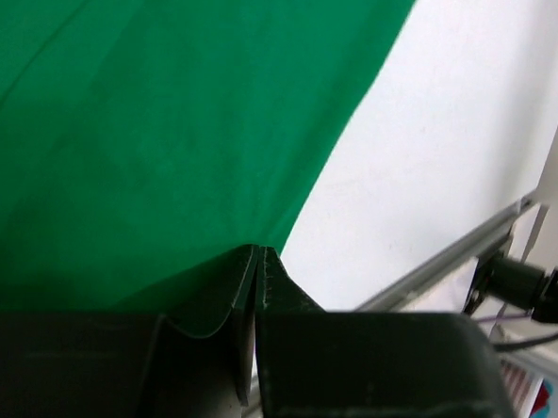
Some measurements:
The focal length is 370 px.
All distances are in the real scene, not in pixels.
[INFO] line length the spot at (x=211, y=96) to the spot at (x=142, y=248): 2 in
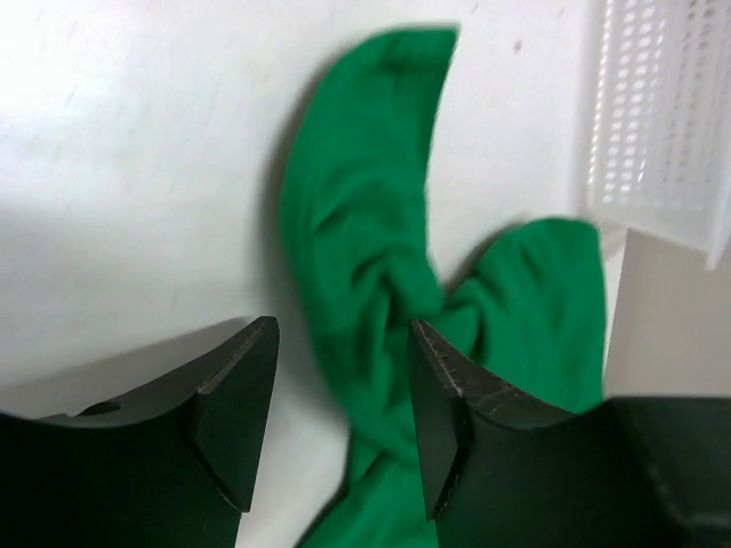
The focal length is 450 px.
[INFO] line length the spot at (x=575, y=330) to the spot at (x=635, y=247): 15 in
